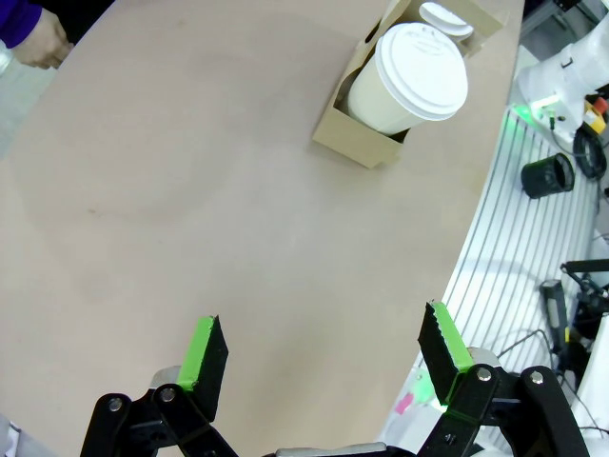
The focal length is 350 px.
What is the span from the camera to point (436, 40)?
251mm

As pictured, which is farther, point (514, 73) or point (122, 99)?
point (514, 73)

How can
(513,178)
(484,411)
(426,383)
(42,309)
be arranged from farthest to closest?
(513,178), (426,383), (42,309), (484,411)

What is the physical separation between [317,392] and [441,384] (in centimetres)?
30.9

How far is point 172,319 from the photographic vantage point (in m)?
0.358

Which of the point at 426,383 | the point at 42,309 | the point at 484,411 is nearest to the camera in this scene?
the point at 484,411

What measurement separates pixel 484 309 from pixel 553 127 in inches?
18.42

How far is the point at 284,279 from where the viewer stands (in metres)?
0.386

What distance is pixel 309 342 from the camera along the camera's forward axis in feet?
1.263

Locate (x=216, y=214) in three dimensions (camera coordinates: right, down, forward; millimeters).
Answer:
(-98, -21, 378)

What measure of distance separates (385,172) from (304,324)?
21.1 centimetres

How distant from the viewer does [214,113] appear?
1.273ft

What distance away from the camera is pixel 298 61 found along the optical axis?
0.415 m

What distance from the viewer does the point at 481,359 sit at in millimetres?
98

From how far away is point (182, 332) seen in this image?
0.358m

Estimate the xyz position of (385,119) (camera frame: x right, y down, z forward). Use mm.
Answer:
(73, -102, 293)

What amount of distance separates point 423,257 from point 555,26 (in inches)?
77.51

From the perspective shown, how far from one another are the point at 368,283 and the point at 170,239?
0.235 metres

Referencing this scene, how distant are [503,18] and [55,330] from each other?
56.6 cm

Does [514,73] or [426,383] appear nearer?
[426,383]

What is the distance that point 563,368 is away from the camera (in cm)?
61.5

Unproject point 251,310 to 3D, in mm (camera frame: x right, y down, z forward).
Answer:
(-59, 86, 376)

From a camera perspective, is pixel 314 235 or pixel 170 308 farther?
pixel 314 235
